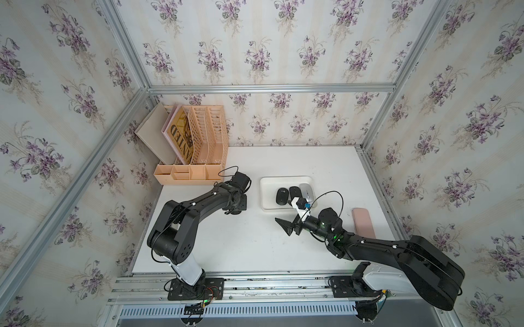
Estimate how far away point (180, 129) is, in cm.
98.7
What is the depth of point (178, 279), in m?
0.633
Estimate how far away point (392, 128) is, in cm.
103.6
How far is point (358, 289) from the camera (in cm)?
66.5
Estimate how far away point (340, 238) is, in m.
0.665
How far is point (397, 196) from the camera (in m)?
0.998
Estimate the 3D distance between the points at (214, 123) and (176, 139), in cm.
27.4
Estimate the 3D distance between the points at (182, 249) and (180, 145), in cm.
63.4
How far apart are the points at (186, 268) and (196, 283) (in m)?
0.118
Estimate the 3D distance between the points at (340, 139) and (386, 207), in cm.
47.0
